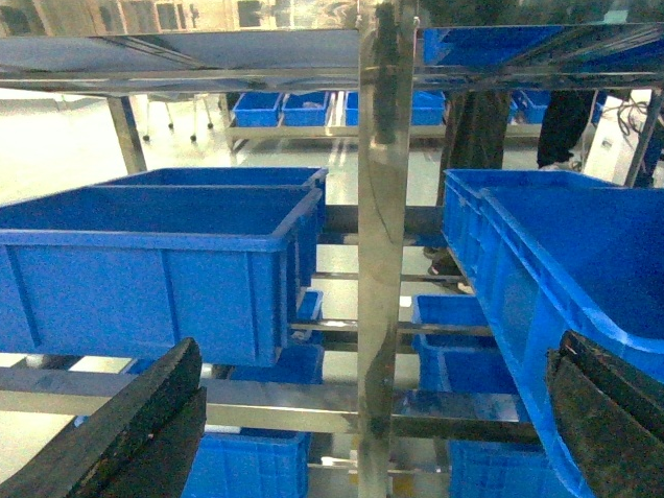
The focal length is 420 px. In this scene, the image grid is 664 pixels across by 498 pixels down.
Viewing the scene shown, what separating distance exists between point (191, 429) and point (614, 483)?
85 mm

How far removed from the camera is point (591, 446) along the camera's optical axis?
84 millimetres

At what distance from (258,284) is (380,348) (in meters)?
0.160

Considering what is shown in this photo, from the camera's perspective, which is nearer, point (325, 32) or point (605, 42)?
point (325, 32)

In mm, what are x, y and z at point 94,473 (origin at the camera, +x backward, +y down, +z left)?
(-68, 36, 38)

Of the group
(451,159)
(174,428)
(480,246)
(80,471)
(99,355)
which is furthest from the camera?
(451,159)

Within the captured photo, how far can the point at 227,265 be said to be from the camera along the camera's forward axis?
474 mm

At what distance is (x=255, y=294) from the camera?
48.8 centimetres

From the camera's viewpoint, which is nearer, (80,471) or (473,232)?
(80,471)

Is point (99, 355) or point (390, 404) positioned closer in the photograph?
point (390, 404)

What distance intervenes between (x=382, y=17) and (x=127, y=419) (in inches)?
10.92

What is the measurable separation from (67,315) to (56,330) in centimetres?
3.0

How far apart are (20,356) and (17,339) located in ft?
0.096

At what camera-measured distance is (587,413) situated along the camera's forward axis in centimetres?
8.5

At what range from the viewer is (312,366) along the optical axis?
3.511ft

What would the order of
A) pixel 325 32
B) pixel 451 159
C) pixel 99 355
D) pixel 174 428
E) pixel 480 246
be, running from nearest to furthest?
pixel 174 428
pixel 325 32
pixel 99 355
pixel 480 246
pixel 451 159

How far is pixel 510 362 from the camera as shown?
48.9 cm

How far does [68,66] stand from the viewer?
0.522m

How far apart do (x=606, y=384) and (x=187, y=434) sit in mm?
88

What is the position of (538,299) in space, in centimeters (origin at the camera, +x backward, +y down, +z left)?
(-41.7, 5.0, -20.6)

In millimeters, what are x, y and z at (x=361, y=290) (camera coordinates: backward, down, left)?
(-378, 37, -27)

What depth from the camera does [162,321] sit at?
1.673ft

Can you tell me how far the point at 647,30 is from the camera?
34.1 centimetres
